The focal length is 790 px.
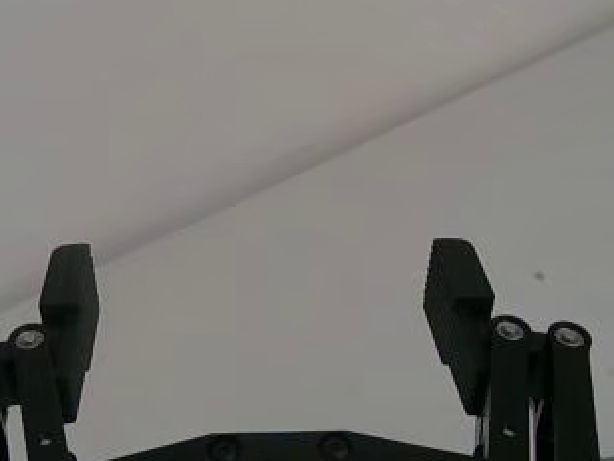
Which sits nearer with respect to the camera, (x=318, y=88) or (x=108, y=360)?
(x=108, y=360)

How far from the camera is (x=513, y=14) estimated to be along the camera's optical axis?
475mm

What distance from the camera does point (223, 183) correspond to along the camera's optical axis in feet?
1.340

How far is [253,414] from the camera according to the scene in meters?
0.283

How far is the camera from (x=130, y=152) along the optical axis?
367mm

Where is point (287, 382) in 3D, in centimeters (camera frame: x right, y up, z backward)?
(-0.8, -5.6, -29.5)

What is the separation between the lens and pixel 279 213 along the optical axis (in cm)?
38.2

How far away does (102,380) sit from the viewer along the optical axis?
0.977 ft

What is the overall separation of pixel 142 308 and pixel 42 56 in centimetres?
11.5

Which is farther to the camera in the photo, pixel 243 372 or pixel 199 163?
pixel 199 163

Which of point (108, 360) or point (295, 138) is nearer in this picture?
point (108, 360)

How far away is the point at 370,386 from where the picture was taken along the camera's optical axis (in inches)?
11.49

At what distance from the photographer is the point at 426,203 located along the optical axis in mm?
383

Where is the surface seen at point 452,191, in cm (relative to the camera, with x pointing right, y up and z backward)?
(7.0, 2.0, -39.1)

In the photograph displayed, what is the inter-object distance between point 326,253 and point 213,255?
0.052 metres

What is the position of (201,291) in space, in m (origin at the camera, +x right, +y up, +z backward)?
(-0.046, -0.026, -0.338)

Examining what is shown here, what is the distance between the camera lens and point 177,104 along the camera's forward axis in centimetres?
37.0

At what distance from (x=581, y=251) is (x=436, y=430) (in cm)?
12.1

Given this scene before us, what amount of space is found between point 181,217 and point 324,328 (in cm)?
11.3

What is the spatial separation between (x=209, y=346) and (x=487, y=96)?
0.815 feet

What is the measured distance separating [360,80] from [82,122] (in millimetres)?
160
